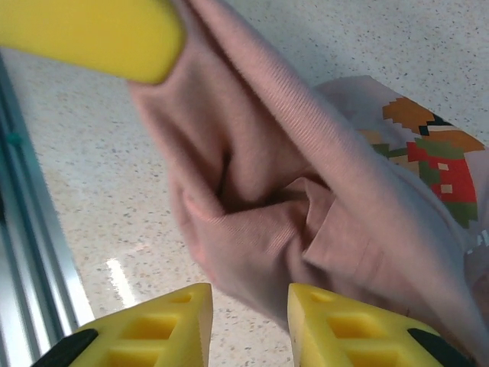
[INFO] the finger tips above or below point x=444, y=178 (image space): Below.
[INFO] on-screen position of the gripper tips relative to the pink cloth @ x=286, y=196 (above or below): Below.
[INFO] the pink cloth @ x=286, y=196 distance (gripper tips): 5.0 cm.
